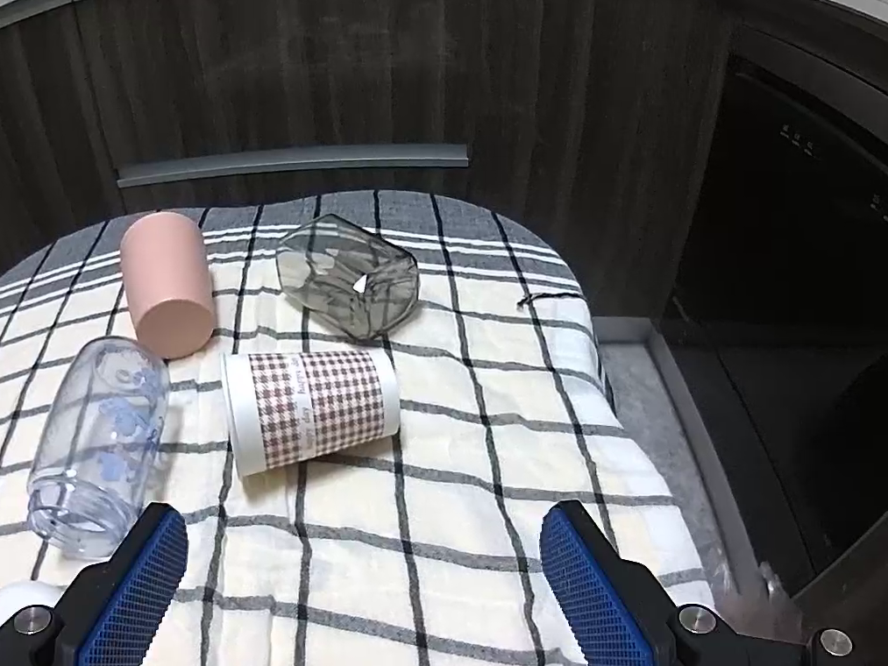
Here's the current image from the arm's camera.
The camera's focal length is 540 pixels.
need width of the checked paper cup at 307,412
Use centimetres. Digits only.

5.8

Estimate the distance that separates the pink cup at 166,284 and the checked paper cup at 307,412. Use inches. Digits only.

6.3

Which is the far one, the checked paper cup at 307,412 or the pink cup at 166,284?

pink cup

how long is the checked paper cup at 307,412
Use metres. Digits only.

0.090

